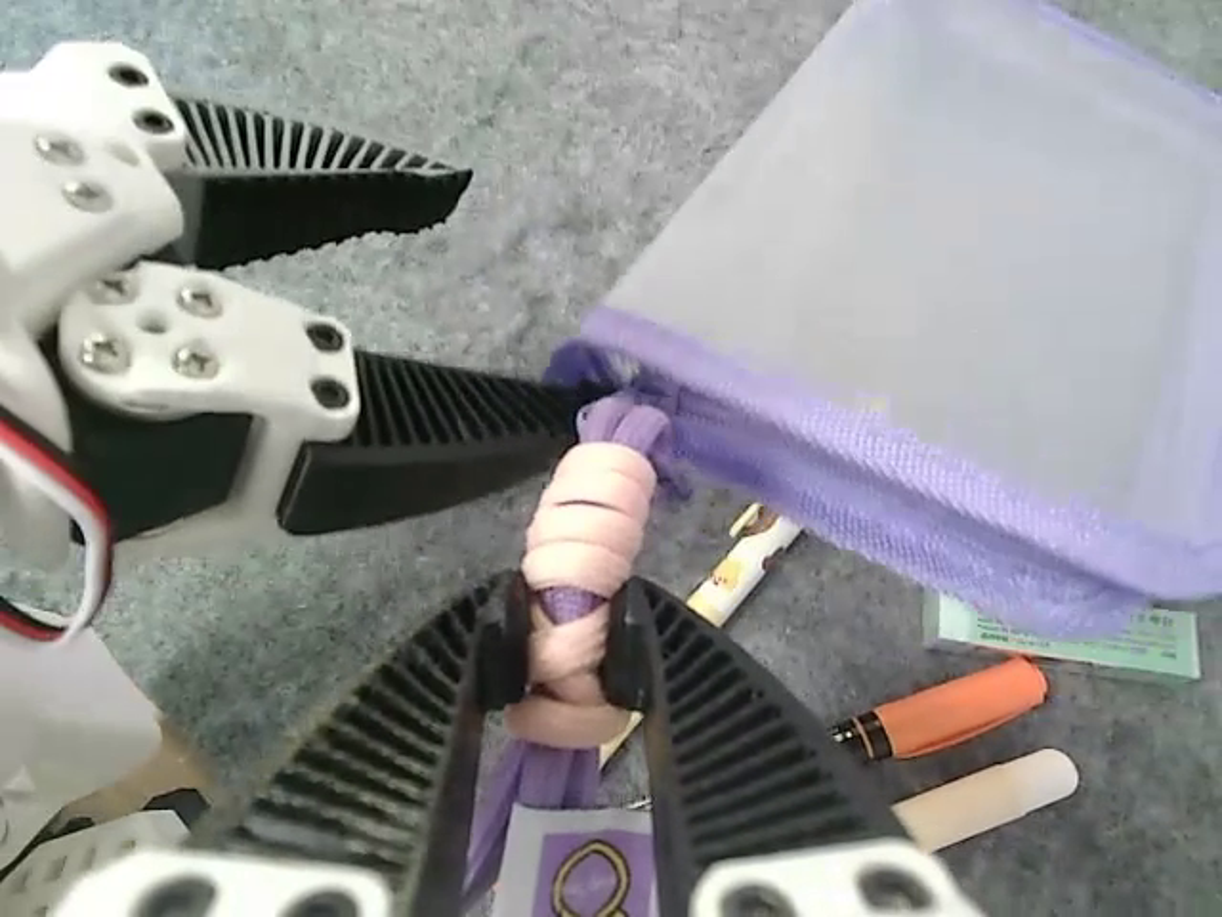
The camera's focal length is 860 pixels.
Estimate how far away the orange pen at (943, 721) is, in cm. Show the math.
True size ≈ 1.5 cm
Opposite edges: (932, 688), (952, 746)
Apparent size = sqrt((952 - 932)^2 + (746 - 688)^2) = 61 px
Depth = focal length * true size / apparent size = 860 * 1.5 / 61 = 21.1 cm
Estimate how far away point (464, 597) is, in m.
0.120
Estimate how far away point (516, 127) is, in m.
0.298
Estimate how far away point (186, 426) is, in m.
0.115
